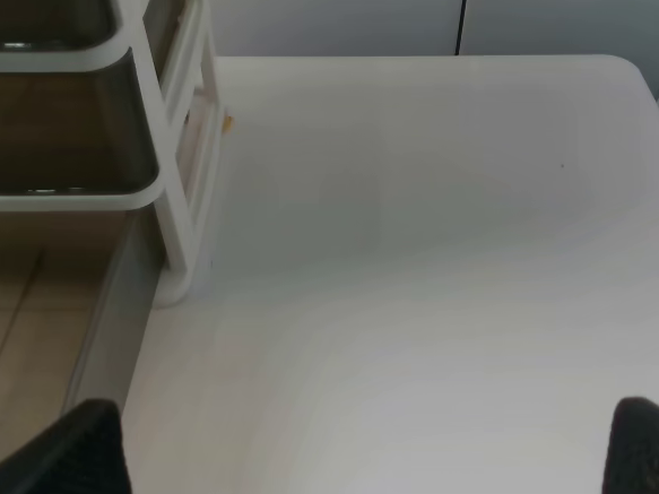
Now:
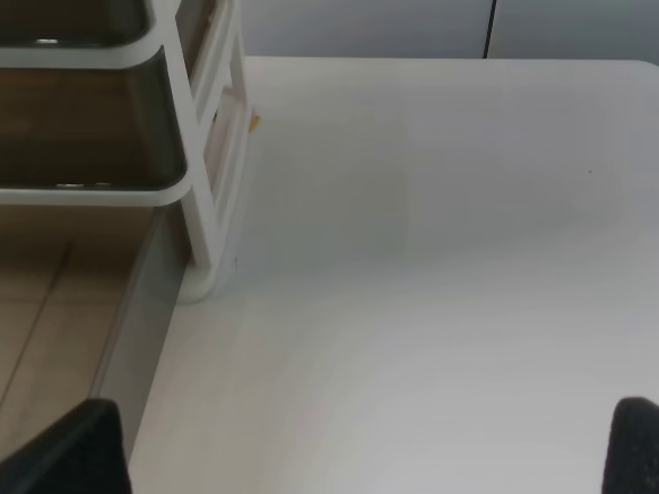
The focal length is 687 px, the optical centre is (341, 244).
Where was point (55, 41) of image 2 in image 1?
[22, 44]
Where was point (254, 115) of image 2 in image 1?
[227, 116]
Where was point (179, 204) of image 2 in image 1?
[152, 206]
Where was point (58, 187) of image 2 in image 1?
[28, 192]
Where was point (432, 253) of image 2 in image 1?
[408, 251]
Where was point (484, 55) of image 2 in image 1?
[456, 52]
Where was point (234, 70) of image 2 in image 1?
[205, 71]
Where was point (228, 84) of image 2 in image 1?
[200, 85]
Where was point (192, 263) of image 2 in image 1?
[167, 267]
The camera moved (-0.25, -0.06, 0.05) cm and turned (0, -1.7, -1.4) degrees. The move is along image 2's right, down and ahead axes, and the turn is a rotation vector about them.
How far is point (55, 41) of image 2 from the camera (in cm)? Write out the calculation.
Match in image 1: (22, 44)
Lens distortion: small
With the camera's turn undone = (22, 44) rotated by (0, 1.7, 1.4) degrees = (51, 39)
Parallax in x = 51 − 55 = -4 px, too small to triangulate
Depth by eye ≈ 30.6 cm
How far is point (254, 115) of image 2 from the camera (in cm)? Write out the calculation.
Match in image 1: (227, 116)
Lens distortion: small
With the camera's turn undone = (227, 116) rotated by (0, 1.7, 1.4) degrees = (251, 114)
Parallax in x = 251 − 254 = -3 px, too small to triangulate
Depth by eye ≈ 56.9 cm
